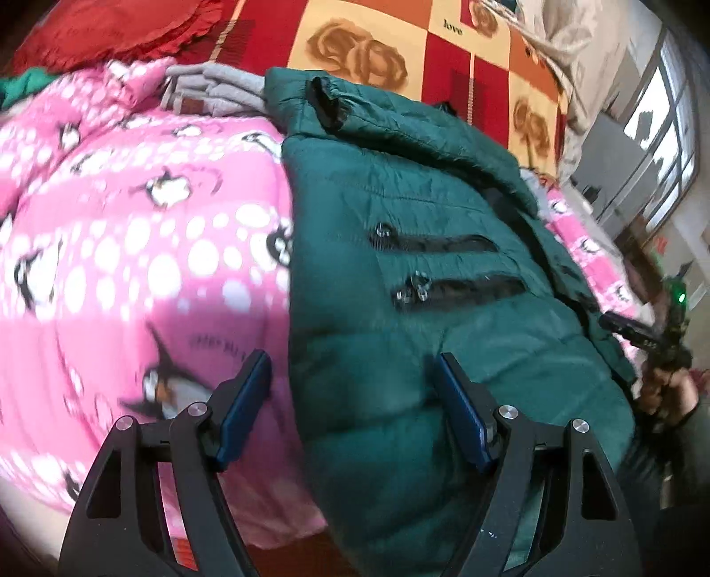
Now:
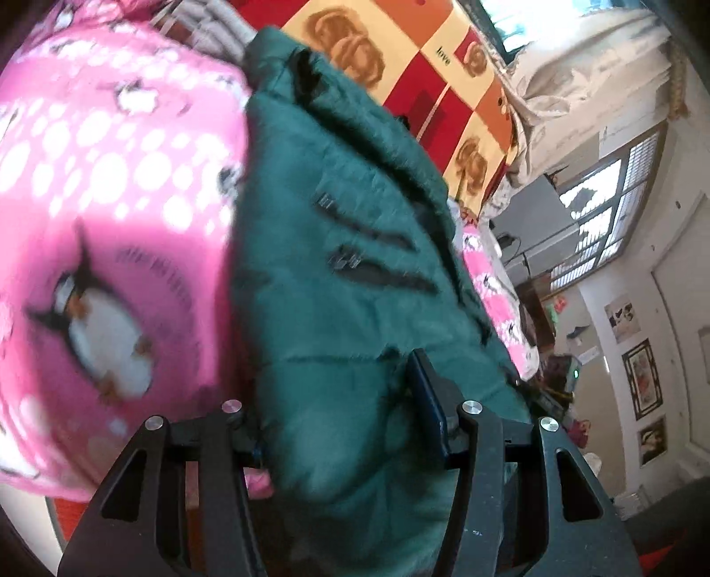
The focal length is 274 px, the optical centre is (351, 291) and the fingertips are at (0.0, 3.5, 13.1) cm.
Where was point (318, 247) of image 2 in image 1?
[380, 288]
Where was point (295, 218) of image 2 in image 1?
[349, 265]
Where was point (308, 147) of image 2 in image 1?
[351, 179]
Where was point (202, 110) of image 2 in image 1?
[236, 178]
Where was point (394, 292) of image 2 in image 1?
[471, 311]
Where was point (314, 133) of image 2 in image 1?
[355, 160]
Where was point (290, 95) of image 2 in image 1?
[319, 129]
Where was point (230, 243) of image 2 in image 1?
[289, 311]
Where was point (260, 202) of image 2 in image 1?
[308, 262]
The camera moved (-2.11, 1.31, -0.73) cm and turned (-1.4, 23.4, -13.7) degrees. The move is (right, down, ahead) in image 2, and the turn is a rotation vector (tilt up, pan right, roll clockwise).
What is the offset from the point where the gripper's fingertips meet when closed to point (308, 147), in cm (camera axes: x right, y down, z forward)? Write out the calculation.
Same point in image 1: (351, 179)
Lens distortion: too large to triangulate
Estimated depth ≈ 17.2 cm
Right of the camera ≈ -3.0 cm
Down from the camera ≈ -10.1 cm
Offset = (right, down, depth) - fingertips = (-3.0, -10.1, 17.2) - (0.0, 3.5, 13.1) = (-3.0, -13.6, 4.1) cm
Between the fingers? no
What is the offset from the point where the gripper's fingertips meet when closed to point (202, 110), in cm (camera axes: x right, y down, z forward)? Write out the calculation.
Same point in image 1: (236, 178)
Lens distortion: too large to triangulate
Estimated depth ≈ 13.0 cm
Right of the camera ≈ -9.7 cm
Down from the camera ≈ -11.8 cm
Offset = (right, down, depth) - fingertips = (-9.7, -11.8, 13.0) - (0.0, 3.5, 13.1) = (-9.7, -15.3, -0.1) cm
Between the fingers? no
